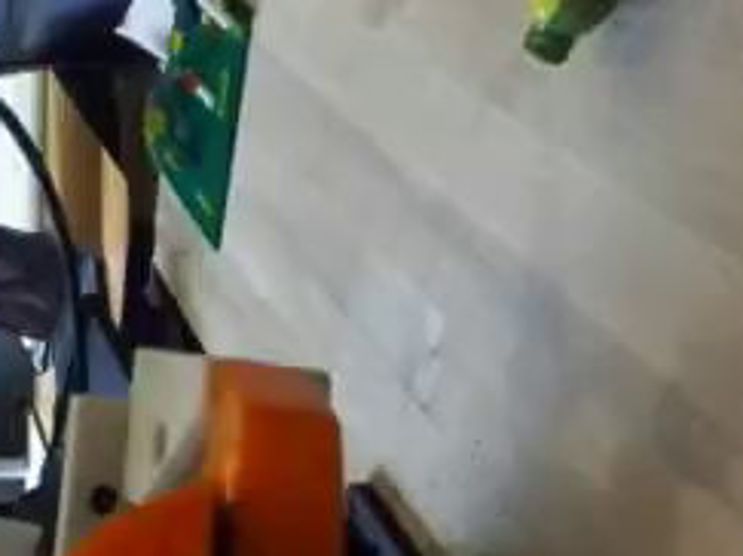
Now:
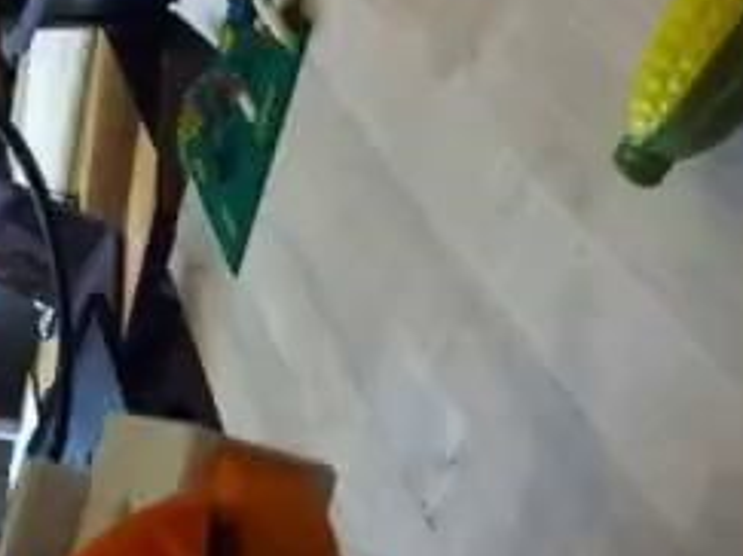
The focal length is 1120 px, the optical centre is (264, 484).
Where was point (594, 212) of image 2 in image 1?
[519, 101]
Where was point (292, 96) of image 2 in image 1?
[244, 76]
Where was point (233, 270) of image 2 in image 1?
[214, 244]
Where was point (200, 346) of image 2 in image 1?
[193, 322]
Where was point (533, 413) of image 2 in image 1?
[499, 289]
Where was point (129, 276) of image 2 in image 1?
[116, 291]
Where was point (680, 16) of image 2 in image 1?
out of view
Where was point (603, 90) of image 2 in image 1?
out of view
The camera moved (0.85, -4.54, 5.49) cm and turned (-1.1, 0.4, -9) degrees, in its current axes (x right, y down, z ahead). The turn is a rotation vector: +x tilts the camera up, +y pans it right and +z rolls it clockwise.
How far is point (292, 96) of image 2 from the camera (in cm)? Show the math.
Match in image 1: (244, 76)
Lens distortion: small
Without the rotation = (244, 76) rotated by (1.1, -0.4, 9) degrees = (302, 53)
Disparity in y = 53 - 96 = -43 px
Pixels from centre = 53 - 484 = -431 px
Depth = (focal length · move down - pixels from centre · move ahead) / disparity = (1120 · (-4.54) - (-431) · 5.49) / (-43) = (-5084.8 - (-2366.19)) / (-43) = -2718.61 / (-43) = 63.2 cm
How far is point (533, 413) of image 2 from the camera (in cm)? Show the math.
Match in image 1: (499, 289)
Lens distortion: small
Without the rotation = (499, 289) rotated by (1.1, -0.4, 9) degrees = (521, 306)
Disparity in y = 306 - 413 = -107 px
Pixels from centre = 306 - 484 = -178 px
Depth = (focal length · move down - pixels from centre · move ahead) / disparity = (1120 · (-4.54) - (-178) · 5.49) / (-107) = (-5084.8 - (-977.22)) / (-107) = -4107.58 / (-107) = 38.4 cm
